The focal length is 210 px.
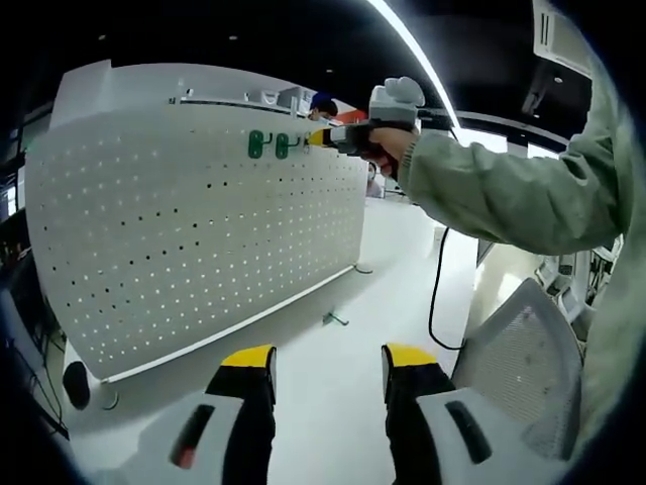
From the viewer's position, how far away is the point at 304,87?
10.372 ft

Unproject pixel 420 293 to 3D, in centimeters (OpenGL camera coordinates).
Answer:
(24.2, -12.0, -50.5)

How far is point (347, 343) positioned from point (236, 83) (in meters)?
3.32

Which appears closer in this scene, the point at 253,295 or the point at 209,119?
the point at 209,119

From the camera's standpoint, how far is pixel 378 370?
287 millimetres

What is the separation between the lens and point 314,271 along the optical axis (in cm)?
48.8

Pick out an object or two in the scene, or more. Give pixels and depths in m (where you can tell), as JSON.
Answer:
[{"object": "loose green hook", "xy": [330, 319], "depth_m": 0.403}, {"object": "mesh chair", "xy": [520, 364]}, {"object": "white perforated mounting plate", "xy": [192, 232], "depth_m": 0.251}, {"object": "black cable", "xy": [436, 283]}, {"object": "white table", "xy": [394, 273], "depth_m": 0.604}]

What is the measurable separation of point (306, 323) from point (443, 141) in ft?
1.22

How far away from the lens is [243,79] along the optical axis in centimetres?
220.6

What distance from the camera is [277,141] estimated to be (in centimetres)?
31.2

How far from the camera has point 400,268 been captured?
25.17 inches

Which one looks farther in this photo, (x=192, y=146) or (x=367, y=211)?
(x=367, y=211)

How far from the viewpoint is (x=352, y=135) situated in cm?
26.3

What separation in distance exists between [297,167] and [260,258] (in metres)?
0.17

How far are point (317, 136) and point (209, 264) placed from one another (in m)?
0.26

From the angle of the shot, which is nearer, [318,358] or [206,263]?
[206,263]

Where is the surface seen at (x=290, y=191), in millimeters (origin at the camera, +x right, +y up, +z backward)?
(-64, 98, -367)

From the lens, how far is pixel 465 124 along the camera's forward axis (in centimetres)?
403.0
